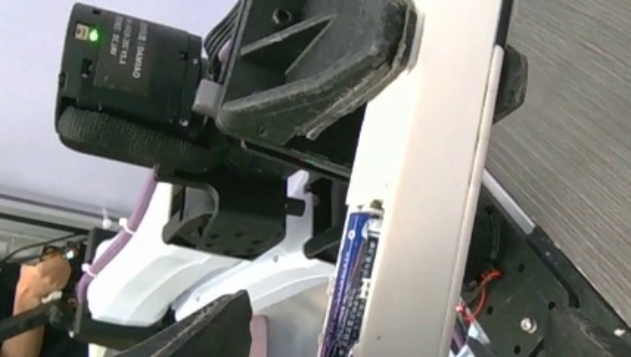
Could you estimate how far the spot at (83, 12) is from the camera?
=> 11.1 inches or so.
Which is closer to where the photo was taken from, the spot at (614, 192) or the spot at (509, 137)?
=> The spot at (614, 192) is in front.
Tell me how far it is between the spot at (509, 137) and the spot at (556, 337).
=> Estimated: 14.7 inches.
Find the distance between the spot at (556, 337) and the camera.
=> I'd estimate 5.1 inches.
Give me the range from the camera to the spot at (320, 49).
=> Maybe 7.1 inches.
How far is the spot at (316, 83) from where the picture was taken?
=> I'd estimate 6.5 inches.
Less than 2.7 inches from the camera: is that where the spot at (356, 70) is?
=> No.
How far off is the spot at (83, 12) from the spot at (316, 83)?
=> Just about 6.1 inches.
